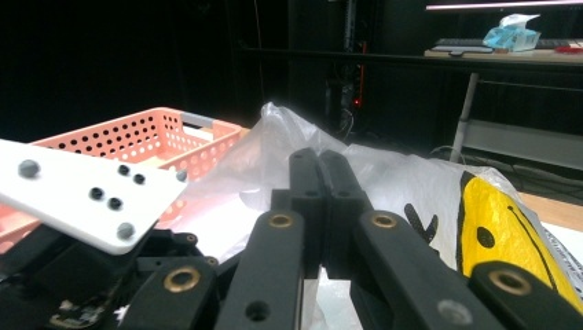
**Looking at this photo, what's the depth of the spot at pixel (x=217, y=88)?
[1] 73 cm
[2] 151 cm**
[2]

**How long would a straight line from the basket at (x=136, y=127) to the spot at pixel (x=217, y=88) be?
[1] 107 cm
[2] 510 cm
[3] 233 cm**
[1]

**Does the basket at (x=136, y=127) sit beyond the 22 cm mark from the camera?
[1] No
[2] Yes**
[2]

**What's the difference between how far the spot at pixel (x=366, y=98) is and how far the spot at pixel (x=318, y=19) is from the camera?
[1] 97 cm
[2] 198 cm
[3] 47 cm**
[3]

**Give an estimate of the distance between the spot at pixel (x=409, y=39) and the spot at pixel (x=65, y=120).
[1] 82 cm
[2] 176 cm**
[2]

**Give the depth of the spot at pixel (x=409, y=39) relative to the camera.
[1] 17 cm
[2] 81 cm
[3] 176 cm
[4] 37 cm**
[3]

